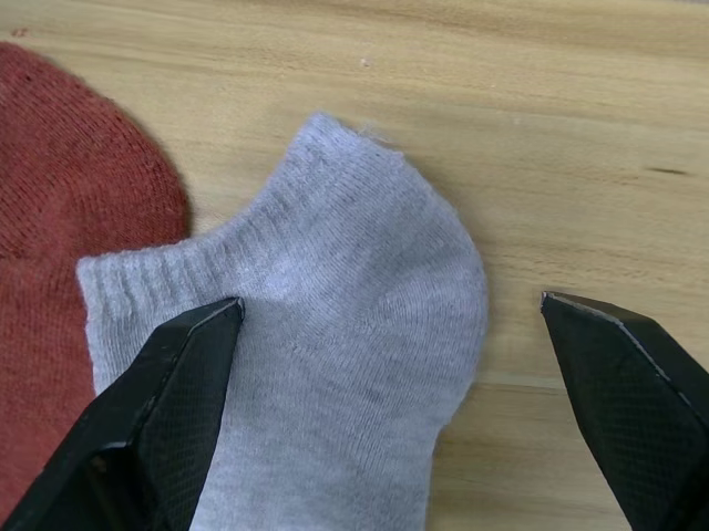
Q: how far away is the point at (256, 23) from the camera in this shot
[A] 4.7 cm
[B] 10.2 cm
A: [B] 10.2 cm
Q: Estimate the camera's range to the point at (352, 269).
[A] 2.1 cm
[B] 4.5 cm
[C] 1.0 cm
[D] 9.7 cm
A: [D] 9.7 cm
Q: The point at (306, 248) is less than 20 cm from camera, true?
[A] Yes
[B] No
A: [A] Yes
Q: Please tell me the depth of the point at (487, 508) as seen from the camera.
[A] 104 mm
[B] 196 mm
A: [A] 104 mm
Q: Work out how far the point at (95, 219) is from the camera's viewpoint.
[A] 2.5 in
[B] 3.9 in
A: [B] 3.9 in
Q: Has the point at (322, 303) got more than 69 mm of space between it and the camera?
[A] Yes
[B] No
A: [A] Yes
